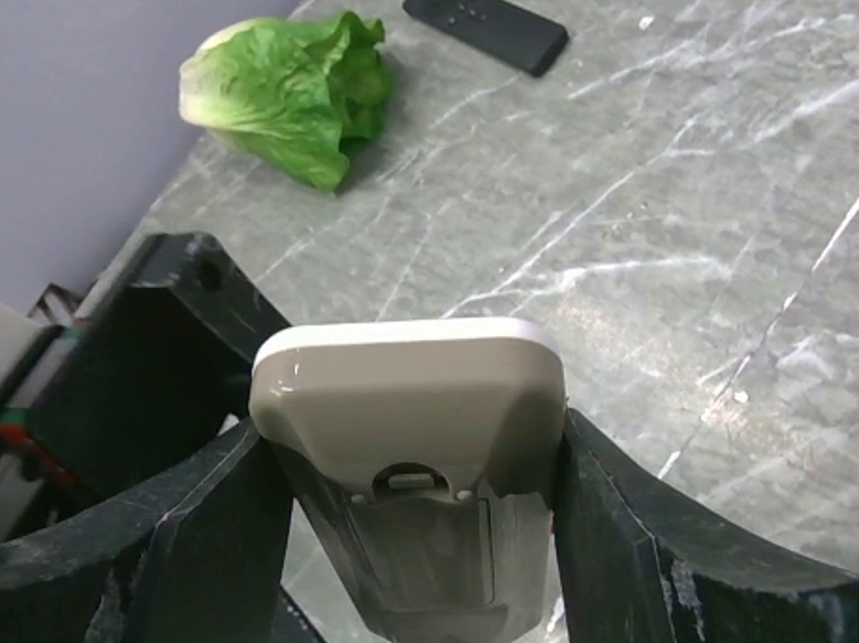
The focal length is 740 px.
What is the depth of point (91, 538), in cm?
8.0
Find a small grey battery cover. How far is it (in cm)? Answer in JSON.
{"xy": [416, 431], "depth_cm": 11.8}
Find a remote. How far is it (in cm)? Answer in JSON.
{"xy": [523, 40], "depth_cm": 51.1}
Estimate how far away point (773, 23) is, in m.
0.439
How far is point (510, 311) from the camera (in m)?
0.457
